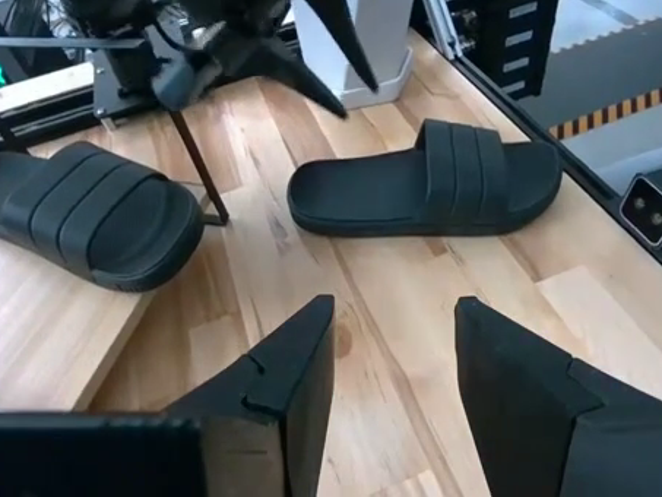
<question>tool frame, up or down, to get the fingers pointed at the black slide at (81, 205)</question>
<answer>down</answer>
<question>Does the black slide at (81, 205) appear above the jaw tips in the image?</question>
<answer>yes</answer>
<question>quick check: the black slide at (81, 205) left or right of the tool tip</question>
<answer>left</answer>
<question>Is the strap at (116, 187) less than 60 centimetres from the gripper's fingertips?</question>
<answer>yes</answer>
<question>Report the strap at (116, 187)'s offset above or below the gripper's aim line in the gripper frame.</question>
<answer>1.3 inches down</answer>
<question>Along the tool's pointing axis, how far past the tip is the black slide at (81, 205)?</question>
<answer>9.4 inches</answer>
